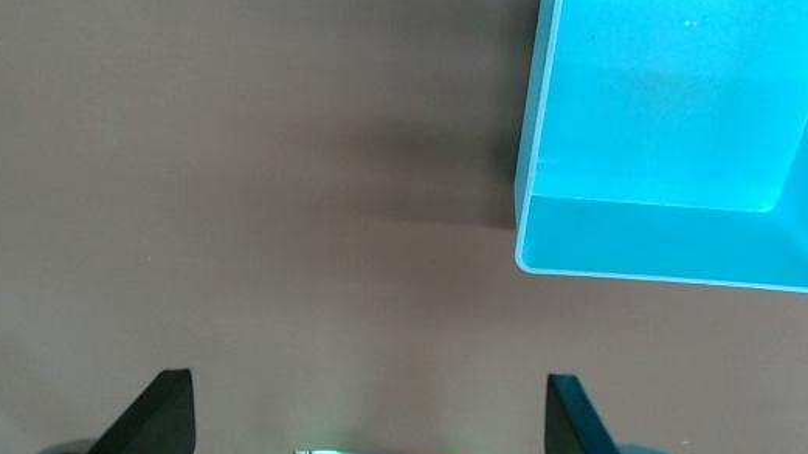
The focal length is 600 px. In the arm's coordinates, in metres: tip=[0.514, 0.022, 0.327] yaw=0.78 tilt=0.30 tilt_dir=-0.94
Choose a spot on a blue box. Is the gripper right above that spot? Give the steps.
Blue box: pixel (715, 130)
Going straight down, the gripper lands at: (415, 79)
Error right in the image ≈ 0.237 m
Error up in the image ≈ -0.039 m
Image right, in the arm's axes = (cos(yaw), sin(yaw)) = (cos(0.78), sin(0.78)) = (0.711, 0.703)
Image up, in the arm's axes = (-sin(yaw), cos(yaw)) = (-0.703, 0.711)
Move = error right · image right + error up · image up = 0.237 · (0.711, 0.703) + (-0.039) · (-0.703, 0.711) = (0.196, 0.139) m
Goal = tip + move = (0.514, 0.022) + (0.196, 0.139) = (0.710, 0.161) m
Distance to move = √(0.196² + 0.139²) = 0.240 m
Lined up (within 0.02 m)? 0.240 ≥ 0.02, so no
